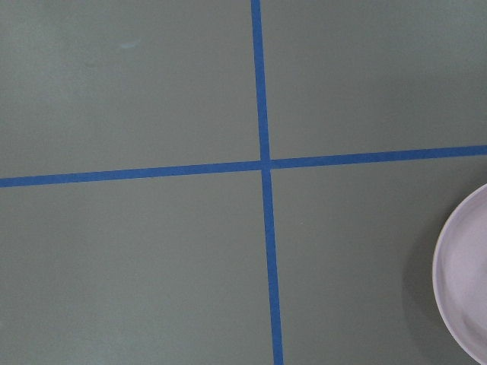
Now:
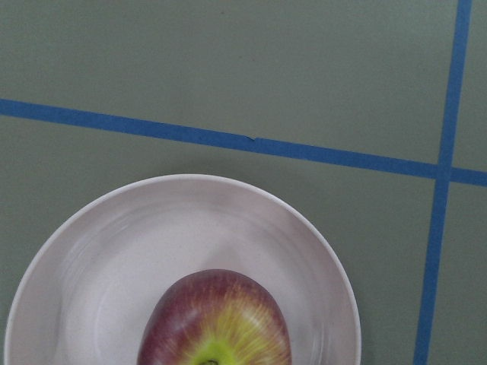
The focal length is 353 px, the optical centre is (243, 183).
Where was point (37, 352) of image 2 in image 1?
[443, 295]
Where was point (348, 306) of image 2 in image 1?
out of view
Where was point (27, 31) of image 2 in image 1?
[380, 110]
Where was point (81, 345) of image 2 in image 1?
[458, 289]
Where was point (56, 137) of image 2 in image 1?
[411, 168]
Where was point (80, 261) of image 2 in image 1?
[451, 238]
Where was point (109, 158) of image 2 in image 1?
[445, 174]
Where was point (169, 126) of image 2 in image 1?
[477, 147]
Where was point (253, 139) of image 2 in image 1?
out of view
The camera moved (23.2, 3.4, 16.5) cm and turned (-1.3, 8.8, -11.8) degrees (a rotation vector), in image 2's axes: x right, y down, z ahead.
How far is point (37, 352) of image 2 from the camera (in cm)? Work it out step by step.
Same point in image 1: (443, 295)
Lens distortion: small
Without the rotation = (443, 295) rotated by (1.3, -8.8, 11.8) degrees = (352, 310)
Shift in x = 352 - 37 = 315 px
Pixels from centre = 352 - 243 = 109 px
Depth = (focal length * move right - pixels from centre * move ahead) / shift = (353 * 23.2 - 109 * 16.5) / 315 = (8189.6 - 1798.5) / 315 = 6391.1 / 315 = 20.3 cm
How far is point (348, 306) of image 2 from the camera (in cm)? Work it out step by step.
Same point in image 1: out of view, so can't triangulate
Depth by eye: about 20.9 cm
